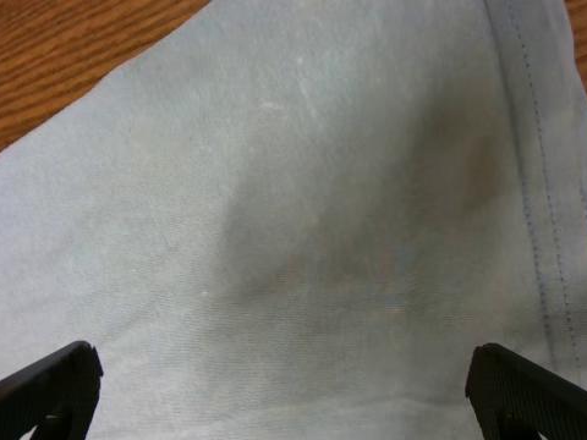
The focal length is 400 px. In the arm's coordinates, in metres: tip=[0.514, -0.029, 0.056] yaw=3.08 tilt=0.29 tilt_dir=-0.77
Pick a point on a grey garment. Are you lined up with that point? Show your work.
Grey garment: pixel (296, 215)
Going straight down, the gripper lands at: (318, 274)
Error right in the picture ≈ -0.008 m
Error up in the picture ≈ 0.023 m
Picture right, in the arm's axes = (cos(yaw), sin(yaw)) = (cos(3.08), sin(3.08)) = (-0.998, 0.062)
Picture up, in the arm's axes = (-sin(yaw), cos(yaw)) = (-0.062, -0.998)
Move = error right · picture right + error up · picture up = -0.008 · (-0.998, 0.062) + 0.023 · (-0.062, -0.998) = (0.007, -0.023) m
New position = tip + move = (0.514, -0.029) + (0.007, -0.023) = (0.521, -0.052) m
Distance to move = √(0.007² + (-0.023)²) = 0.024 m
Lined up (within 0.02 m)? 0.024 ≥ 0.02, so no
